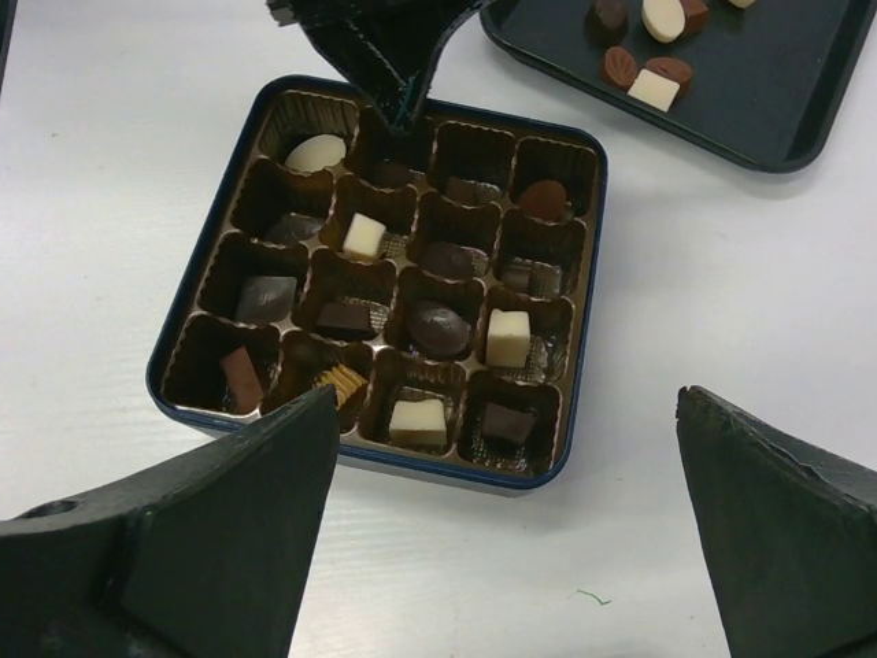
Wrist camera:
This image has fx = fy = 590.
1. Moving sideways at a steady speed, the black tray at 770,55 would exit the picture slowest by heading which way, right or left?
Left.
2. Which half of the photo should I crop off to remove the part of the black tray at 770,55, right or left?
Right.
